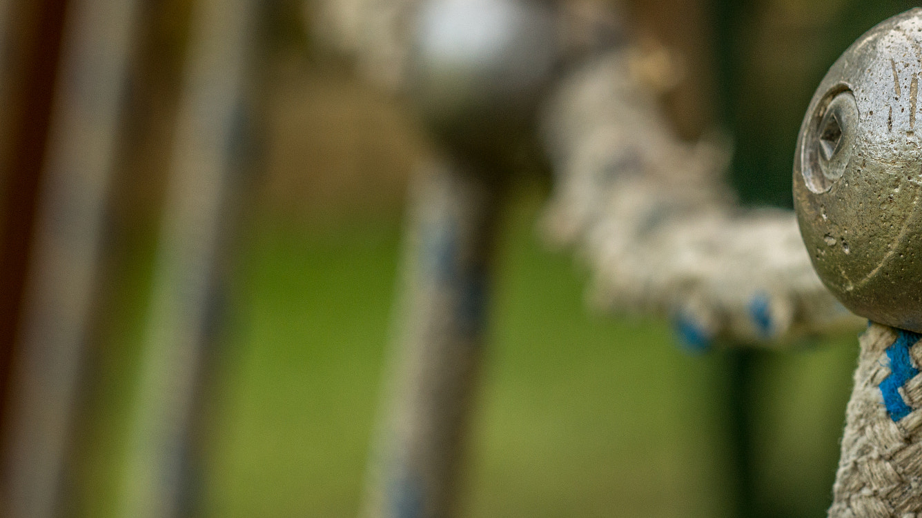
What is the distance between the camera and the braided rope @ (671,221), in mm?
Answer: 324 mm
What is the distance between the camera and the spot at (885,220), in mm?
Answer: 198 mm
What is the distance between the camera and the spot at (437,355), in mm?
Answer: 395 mm
What is the distance between the camera and the spot at (456,96), in mm?
Answer: 362 mm
What is the distance between the camera and the spot at (856,71), in mm?
Answer: 204 mm
Using depth, how far is the braided rope @ (671,221) from the spot at (437,355), in mm?
Answer: 92 mm
